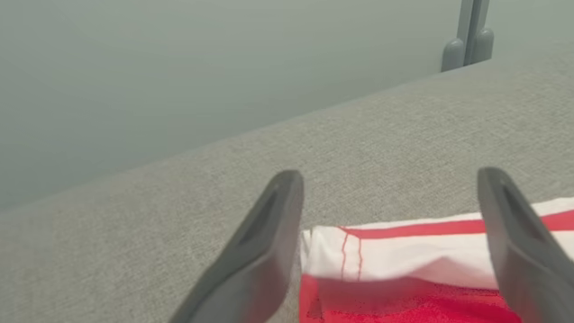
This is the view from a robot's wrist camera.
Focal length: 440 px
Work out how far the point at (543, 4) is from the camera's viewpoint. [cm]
Somewhere near 66.7 cm.
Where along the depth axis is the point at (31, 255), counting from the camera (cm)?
Estimated at 21.9 cm.
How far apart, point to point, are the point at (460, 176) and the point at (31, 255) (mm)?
roughly 194 mm
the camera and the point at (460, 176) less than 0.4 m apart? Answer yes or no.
yes
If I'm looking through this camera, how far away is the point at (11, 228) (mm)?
Approximately 236 mm.
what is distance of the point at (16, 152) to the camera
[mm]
Maybe 465 mm.
